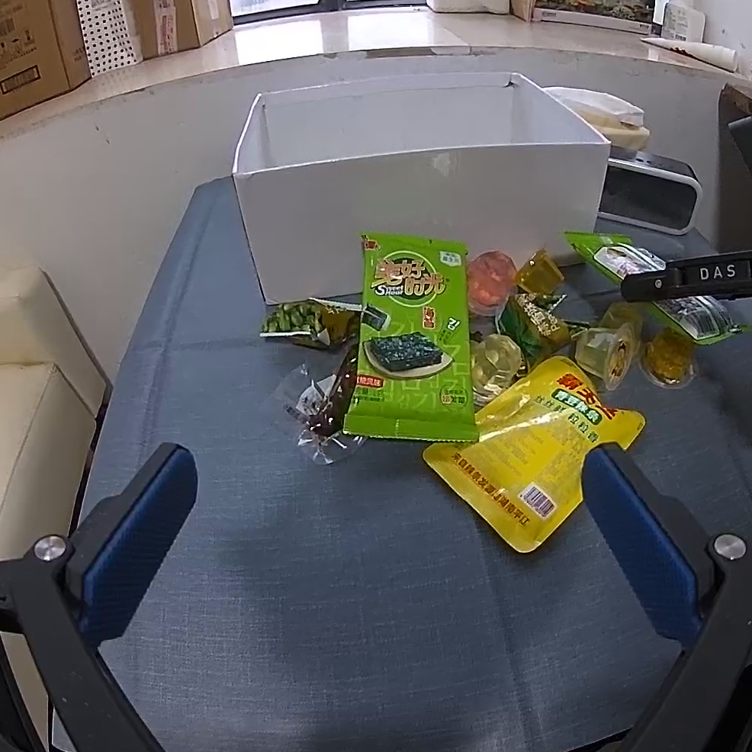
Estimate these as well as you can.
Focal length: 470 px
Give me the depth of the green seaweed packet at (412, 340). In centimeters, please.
It's 28.9 centimeters away.
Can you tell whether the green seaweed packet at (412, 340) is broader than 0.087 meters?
No.
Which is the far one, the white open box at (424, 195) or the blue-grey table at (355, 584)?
The white open box is the more distant one.
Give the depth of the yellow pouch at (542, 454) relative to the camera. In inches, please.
Estimated at 9.9 inches.
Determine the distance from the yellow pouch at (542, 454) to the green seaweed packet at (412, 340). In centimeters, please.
Looks like 10.5 centimeters.
